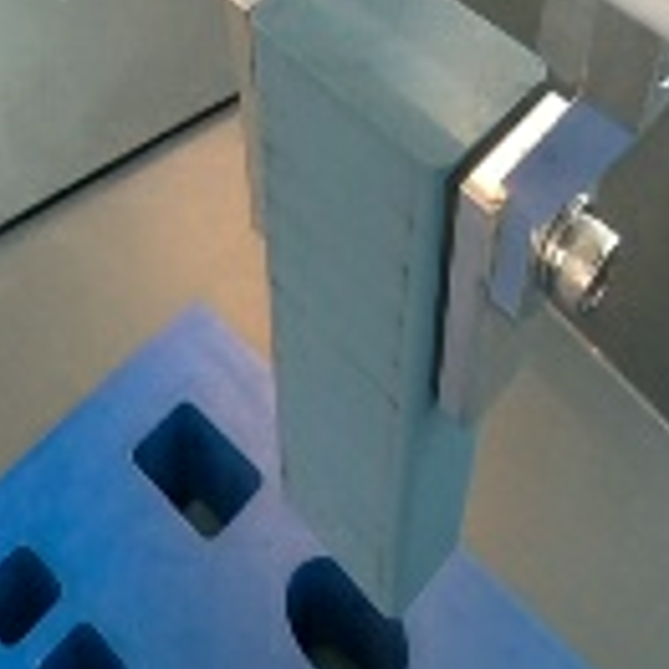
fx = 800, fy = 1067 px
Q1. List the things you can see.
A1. Grey-green block, blue board with holes, metal plates, bolt, beige surface, grey panel

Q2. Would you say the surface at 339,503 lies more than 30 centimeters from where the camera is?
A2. no

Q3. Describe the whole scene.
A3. A grey-green rectangular block is held upright against metal plates, with a shiny bolt on the right. Below it is a blue board with several dark cut-out holes, resting on a beige surface. A grey panel with a dark edge is at the upper left.

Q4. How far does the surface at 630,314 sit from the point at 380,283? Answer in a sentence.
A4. The actual distance between the point at 380,283 and the surface at 630,314 is close to 28.7 centimeters.

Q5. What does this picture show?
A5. It shows a close view of a grey-green block held between metal gripper parts above a blue board with holes in it.

